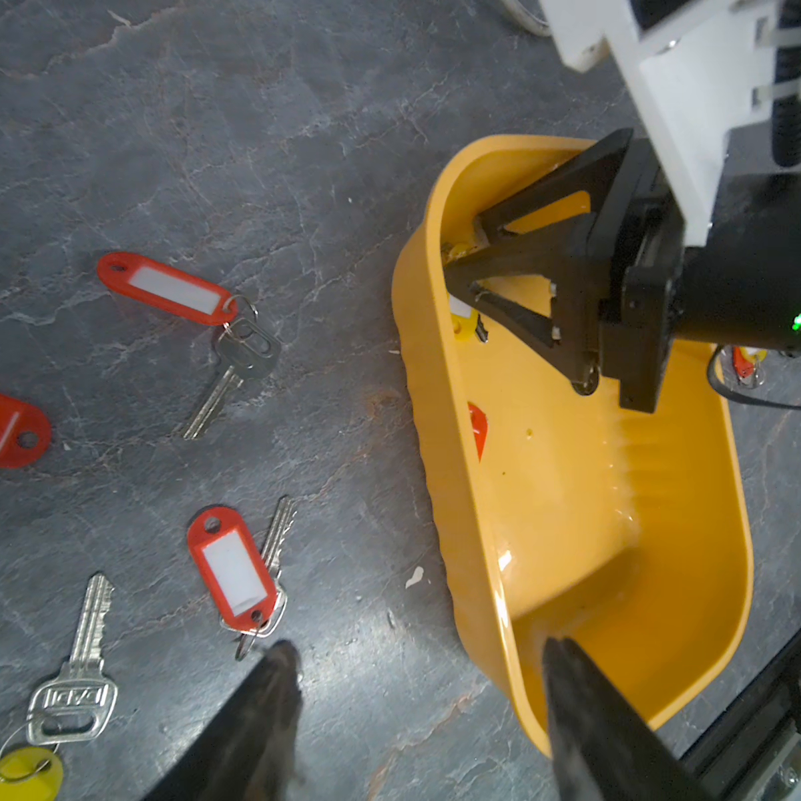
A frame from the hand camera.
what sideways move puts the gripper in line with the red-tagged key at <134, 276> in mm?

Left: 109 mm

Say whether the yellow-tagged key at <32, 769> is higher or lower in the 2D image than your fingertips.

Lower

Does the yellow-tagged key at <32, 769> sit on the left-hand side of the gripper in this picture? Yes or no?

Yes

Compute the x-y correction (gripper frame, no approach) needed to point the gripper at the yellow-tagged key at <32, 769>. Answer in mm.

Left: 132 mm; down: 84 mm

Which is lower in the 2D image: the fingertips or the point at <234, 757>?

The point at <234, 757>

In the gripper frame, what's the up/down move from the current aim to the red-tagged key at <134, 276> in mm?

Up: 51 mm

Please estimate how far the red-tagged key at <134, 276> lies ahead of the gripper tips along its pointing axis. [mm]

Approx. 111 mm

